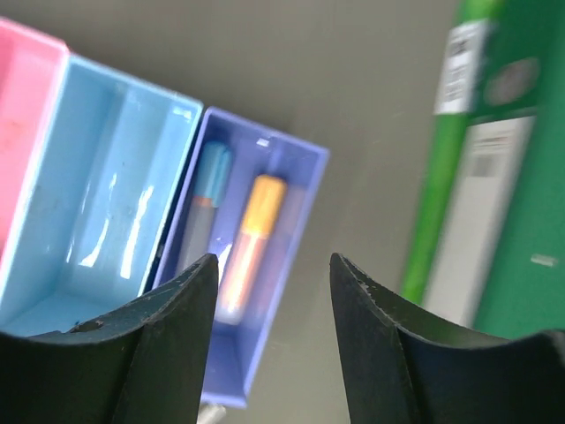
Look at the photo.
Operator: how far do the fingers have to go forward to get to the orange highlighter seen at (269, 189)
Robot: Around 0.101 m
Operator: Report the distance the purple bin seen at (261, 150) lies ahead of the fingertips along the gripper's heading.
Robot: Around 0.131 m
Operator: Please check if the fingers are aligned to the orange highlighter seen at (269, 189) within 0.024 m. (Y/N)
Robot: N
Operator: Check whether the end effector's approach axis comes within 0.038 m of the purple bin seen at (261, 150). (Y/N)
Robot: N
